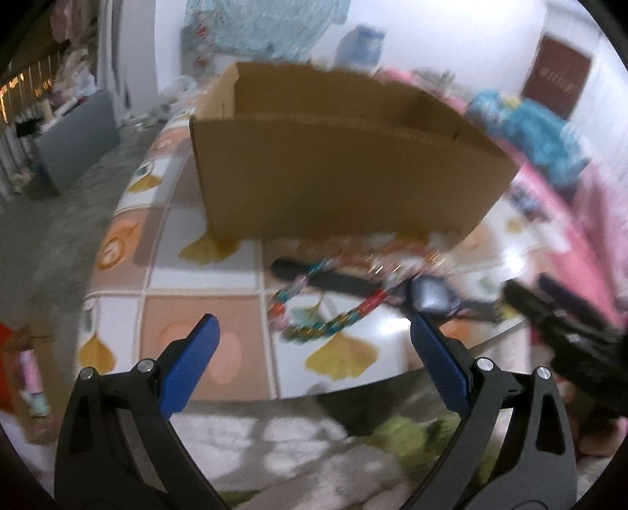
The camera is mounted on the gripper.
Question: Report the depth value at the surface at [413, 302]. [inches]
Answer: 7.1

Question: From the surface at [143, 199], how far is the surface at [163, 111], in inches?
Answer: 62.0

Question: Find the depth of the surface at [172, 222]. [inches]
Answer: 8.0

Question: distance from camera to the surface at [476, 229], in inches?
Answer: 10.6

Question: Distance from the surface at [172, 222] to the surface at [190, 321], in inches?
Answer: 4.1

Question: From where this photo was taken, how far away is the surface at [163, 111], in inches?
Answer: 47.1

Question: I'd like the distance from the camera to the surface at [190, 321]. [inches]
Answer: 6.0

